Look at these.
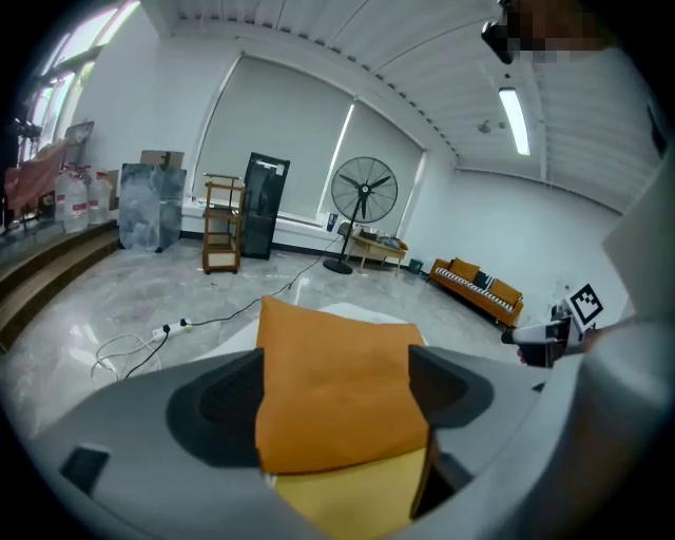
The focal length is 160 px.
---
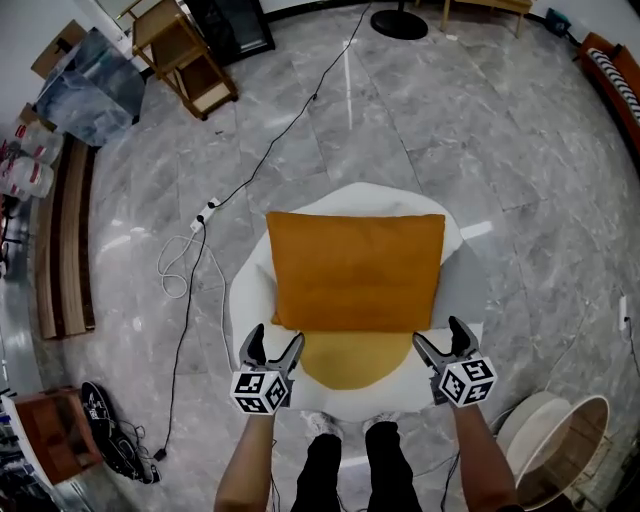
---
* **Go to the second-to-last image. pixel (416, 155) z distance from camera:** 2.61 meters
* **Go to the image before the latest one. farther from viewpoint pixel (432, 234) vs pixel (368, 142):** pixel (432, 234)
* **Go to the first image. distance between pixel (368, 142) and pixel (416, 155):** 1.20 meters
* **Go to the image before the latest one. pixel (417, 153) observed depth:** 2.60 meters
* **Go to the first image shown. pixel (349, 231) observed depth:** 2.02 meters
